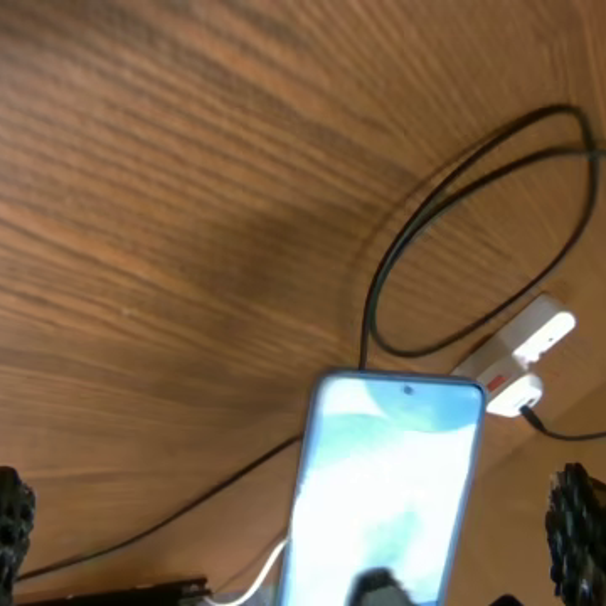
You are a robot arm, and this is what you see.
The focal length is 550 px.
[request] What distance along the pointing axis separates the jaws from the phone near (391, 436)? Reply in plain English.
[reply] 3.8 inches ahead.
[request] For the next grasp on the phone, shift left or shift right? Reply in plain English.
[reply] Right, I think.
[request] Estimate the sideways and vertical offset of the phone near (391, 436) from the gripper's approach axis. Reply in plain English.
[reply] Move 1.4 inches to the right and 2.6 inches down.
